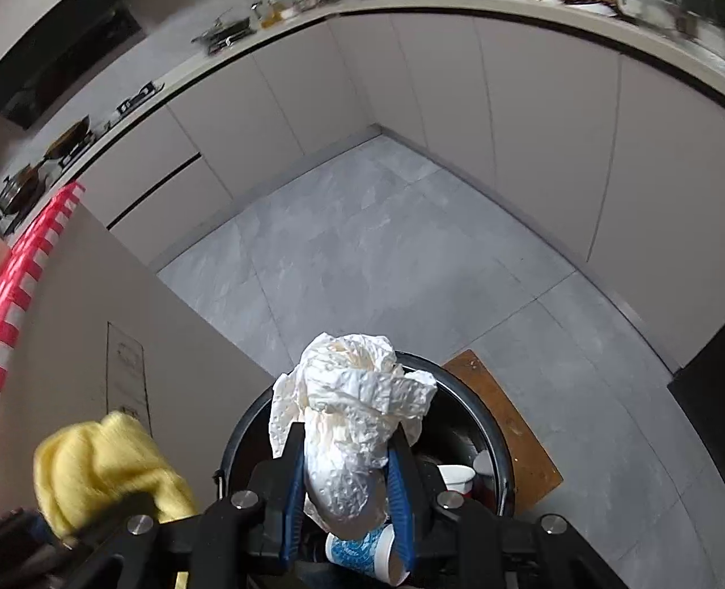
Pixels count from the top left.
How far from the camera would you say the spot at pixel (63, 182) is? ~114 cm
Can you tell how far the crumpled paper is from the camera? ~9 cm
I'd like the distance from the camera to the spot at pixel (419, 51). ~101 cm
Camera-to-bin @ (476, 406) range? ~24 cm
